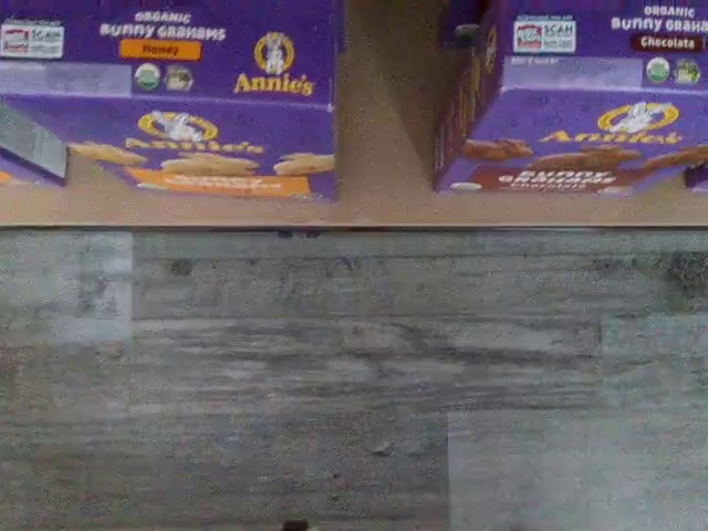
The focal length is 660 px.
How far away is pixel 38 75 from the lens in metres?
0.268

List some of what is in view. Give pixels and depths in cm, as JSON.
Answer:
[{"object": "bottom shelf", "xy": [376, 205], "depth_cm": 47.2}, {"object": "purple honey carton", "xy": [188, 100], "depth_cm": 27.0}, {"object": "purple box", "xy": [575, 111], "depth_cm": 29.7}]

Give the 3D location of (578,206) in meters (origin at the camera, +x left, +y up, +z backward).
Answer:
(-0.153, 0.051, -0.476)

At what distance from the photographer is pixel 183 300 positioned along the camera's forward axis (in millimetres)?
531

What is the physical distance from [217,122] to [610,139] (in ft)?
0.626

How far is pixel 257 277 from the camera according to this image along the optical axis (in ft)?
1.752

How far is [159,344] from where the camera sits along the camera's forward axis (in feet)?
1.729

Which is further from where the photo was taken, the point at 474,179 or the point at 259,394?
the point at 259,394

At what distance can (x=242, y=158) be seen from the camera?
13.62 inches

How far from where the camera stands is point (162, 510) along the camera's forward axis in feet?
1.692

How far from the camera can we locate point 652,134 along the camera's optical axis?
324 mm

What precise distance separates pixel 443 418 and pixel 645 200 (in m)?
0.222

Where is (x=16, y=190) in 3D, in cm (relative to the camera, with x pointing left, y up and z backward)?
(23.8, 5.9, -46.1)

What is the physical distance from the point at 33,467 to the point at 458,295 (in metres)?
0.356

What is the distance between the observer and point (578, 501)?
0.526 metres

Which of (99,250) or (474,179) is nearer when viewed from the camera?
(474,179)

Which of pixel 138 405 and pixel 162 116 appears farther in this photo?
pixel 138 405

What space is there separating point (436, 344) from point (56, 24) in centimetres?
35.7
